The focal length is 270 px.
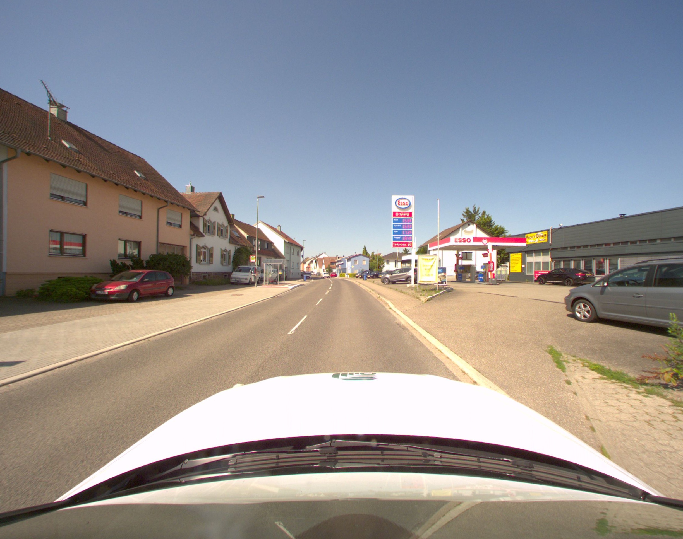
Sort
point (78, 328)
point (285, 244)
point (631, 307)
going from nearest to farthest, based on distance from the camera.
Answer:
point (631, 307), point (78, 328), point (285, 244)

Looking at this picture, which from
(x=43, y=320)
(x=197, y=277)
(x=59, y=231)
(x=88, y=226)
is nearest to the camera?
(x=43, y=320)

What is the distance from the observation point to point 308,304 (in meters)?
12.9

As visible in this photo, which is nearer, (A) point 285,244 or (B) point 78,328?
(B) point 78,328

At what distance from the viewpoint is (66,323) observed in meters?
7.94

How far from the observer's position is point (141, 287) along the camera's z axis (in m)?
13.2

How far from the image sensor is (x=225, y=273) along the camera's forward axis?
3059 cm

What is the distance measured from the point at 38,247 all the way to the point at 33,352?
12.6m

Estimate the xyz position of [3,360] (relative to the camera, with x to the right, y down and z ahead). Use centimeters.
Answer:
(-566, 151, 473)

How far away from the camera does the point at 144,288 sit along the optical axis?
13396 millimetres

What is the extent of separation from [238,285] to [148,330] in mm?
20485

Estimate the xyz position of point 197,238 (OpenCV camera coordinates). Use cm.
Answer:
(-1347, -289, 2585)

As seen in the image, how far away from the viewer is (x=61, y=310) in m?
9.99

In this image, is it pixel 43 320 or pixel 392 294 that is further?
pixel 392 294

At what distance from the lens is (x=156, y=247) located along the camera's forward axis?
2087 cm

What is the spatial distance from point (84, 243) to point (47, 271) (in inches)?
94.7

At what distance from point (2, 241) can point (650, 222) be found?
134ft

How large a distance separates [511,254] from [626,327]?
33430mm

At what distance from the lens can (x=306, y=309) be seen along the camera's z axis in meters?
11.1

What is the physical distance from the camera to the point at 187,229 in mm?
24376

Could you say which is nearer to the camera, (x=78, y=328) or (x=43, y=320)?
(x=78, y=328)

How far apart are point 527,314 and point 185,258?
20888 millimetres

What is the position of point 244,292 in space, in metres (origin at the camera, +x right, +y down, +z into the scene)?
(-7.03, 1.61, 19.83)
